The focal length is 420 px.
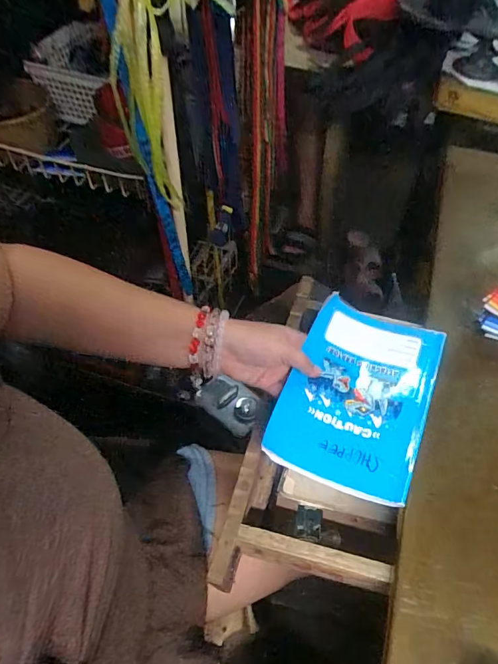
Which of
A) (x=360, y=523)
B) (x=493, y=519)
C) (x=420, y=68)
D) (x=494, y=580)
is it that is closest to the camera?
(x=494, y=580)

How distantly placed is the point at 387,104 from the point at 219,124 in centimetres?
38.8

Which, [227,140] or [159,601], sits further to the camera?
[227,140]

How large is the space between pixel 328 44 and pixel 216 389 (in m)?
0.748

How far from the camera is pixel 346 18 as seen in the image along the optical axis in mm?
798

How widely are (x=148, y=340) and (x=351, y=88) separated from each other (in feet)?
2.594

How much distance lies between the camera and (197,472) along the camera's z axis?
0.501 metres

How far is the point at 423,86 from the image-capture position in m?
0.788

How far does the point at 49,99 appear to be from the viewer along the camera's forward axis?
0.798 meters

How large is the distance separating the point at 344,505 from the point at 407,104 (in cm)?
79.3

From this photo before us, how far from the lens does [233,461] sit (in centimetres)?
53.7

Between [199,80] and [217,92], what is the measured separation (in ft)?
0.097

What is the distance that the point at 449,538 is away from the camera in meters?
0.338

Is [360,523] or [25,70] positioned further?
[25,70]

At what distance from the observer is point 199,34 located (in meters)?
0.582

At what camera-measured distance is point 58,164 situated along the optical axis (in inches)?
27.47

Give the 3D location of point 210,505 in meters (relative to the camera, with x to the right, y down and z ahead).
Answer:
(-0.042, 0.206, 0.471)

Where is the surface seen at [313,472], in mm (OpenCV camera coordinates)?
(65, 139, 385)

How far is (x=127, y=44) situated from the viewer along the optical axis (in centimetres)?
45.6

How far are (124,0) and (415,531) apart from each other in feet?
1.856

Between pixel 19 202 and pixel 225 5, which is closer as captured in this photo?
pixel 225 5

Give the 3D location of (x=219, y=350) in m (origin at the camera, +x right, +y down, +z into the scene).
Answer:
(-0.024, 0.022, 0.394)

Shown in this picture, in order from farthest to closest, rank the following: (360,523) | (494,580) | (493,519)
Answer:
(360,523) → (493,519) → (494,580)
